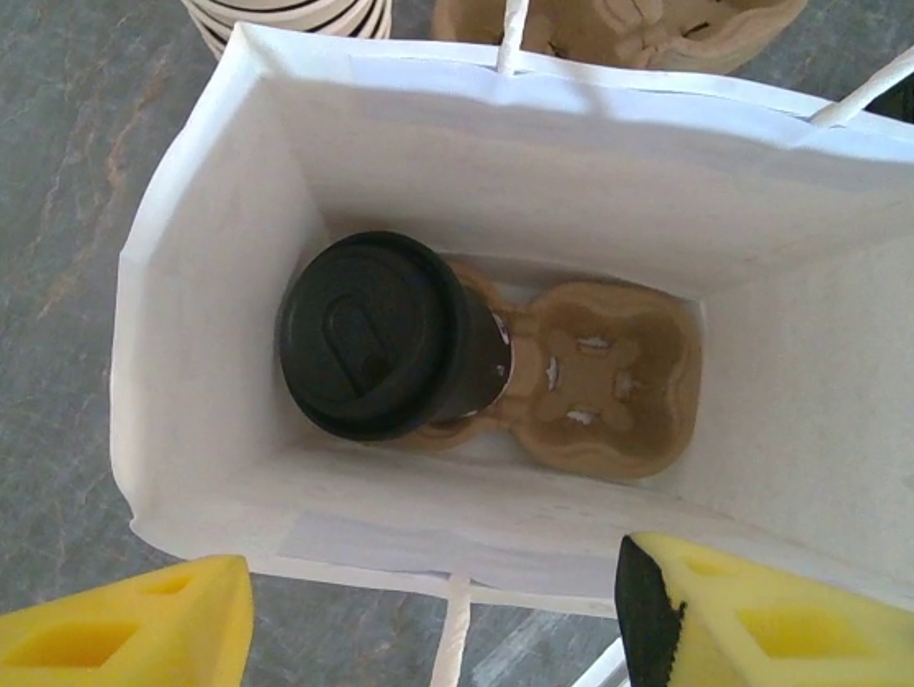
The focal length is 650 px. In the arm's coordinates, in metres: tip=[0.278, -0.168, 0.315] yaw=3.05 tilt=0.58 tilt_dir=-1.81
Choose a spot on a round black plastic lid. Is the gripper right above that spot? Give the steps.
Round black plastic lid: at (375, 313)
Where the gripper would land: (396, 452)
Offset right in the picture: about -0.010 m
Offset up in the picture: about 0.060 m
Picture right, in the arm's axes = (cos(yaw), sin(yaw)) = (cos(3.05), sin(3.05)) = (-0.996, 0.091)
Picture up, in the arm's axes = (-sin(yaw), cos(yaw)) = (-0.091, -0.996)
Move = offset right * picture right + offset up * picture up = -0.010 * (-0.996, 0.091) + 0.060 * (-0.091, -0.996) = (0.005, -0.061) m
Target = tip + move = (0.278, -0.168) + (0.005, -0.061) = (0.283, -0.229) m
Distance to move = sqrt(0.005^2 + (-0.061)^2) = 0.061 m
Lined up (within 0.02 m)? 0.061 >= 0.02, so no
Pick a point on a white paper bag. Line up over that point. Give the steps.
White paper bag: at (790, 212)
Where the gripper would land: (396, 452)
Offset right in the picture: about 0.127 m
Offset up in the picture: about 0.084 m
Picture right, in the arm's axes = (cos(yaw), sin(yaw)) = (cos(3.05), sin(3.05)) = (-0.996, 0.091)
Picture up, in the arm's axes = (-sin(yaw), cos(yaw)) = (-0.091, -0.996)
Move = offset right * picture right + offset up * picture up = 0.127 * (-0.996, 0.091) + 0.084 * (-0.091, -0.996) = (-0.134, -0.072) m
Target = tip + move = (0.278, -0.168) + (-0.134, -0.072) = (0.144, -0.240) m
Distance to move = sqrt((-0.134)^2 + (-0.072)^2) = 0.152 m
Lined up to begin with (within 0.02 m)? 0.152 >= 0.02, so no
